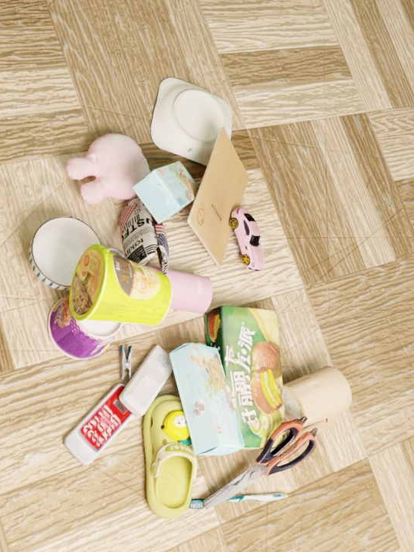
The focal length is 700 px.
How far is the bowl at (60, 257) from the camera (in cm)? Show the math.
Edges: (81, 220), (39, 278)
Real size across the view ≈ 11.4 cm
Size in pixels = √((81 − 39)² + (278 − 220)²) = 72 px
Depth = focal length × real size ÷ size in pixels = 700 × 11.4 ÷ 72 = 110.8 cm
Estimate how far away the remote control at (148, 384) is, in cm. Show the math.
Edges: (167, 352), (128, 410)
Real size across the view ≈ 11.2 cm
Size in pixels = √((167 − 128)² + (410 − 352)²) = 70 px
Depth = focal length × real size ÷ size in pixels = 700 × 11.2 ÷ 70 = 112.0 cm
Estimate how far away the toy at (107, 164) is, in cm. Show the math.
Edges: (79, 190), (142, 150)
Real size across the view ≈ 12.7 cm
Size in pixels = √((142 − 79)² + (190 − 150)²) = 75 px
Depth = focal length × real size ÷ size in pixels = 700 × 12.7 ÷ 75 = 118.5 cm
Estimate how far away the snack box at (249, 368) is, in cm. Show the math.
Edges: (240, 306), (251, 448)
Real size across the view ≈ 24.3 cm
Size in pixels = √((251 − 240)² + (448 − 306)²) = 142 px
Depth = focal length × real size ÷ size in pixels = 700 × 24.3 ÷ 142 = 119.8 cm
